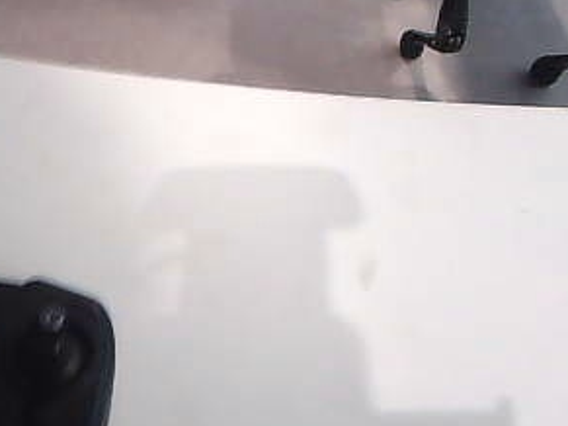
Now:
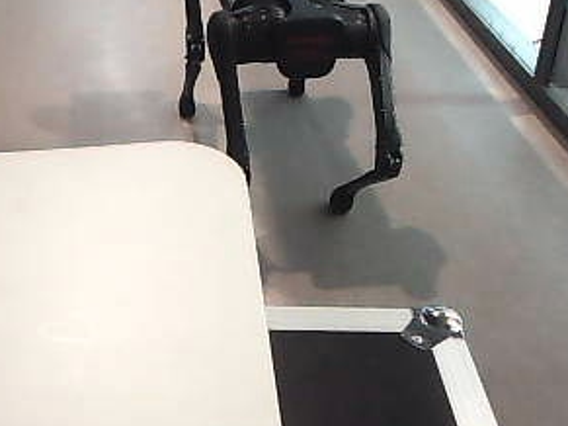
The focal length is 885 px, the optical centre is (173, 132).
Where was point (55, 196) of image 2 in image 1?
[455, 181]
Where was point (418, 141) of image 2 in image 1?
out of view
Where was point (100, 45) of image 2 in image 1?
out of view
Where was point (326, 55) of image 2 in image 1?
out of view
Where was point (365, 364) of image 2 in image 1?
out of view
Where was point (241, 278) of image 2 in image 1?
out of view
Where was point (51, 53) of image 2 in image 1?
out of view
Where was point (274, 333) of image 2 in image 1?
out of view
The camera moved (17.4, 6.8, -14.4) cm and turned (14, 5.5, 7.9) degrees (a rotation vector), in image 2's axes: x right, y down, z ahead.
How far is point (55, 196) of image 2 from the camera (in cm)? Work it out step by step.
Same point in image 1: (455, 181)
Lens distortion: small
Corrected for the turn = (455, 181) rotated by (-14, -5.5, -7.9) degrees = (392, 366)
Shift in x = 392 − 55 = 337 px
Pixels from centre = 392 − 173 = 219 px
Depth = (focal length × move right − pixels from centre × move ahead) / shift = (885 × 17.4 − 219 × (-14.4)) / 337 = (15399 − (-3153.6)) / 337 = 18552.6 / 337 = 55.1 cm
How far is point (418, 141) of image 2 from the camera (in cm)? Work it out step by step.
Same point in image 1: out of view, so can't triangulate
Depth by eye ≈ 203.5 cm
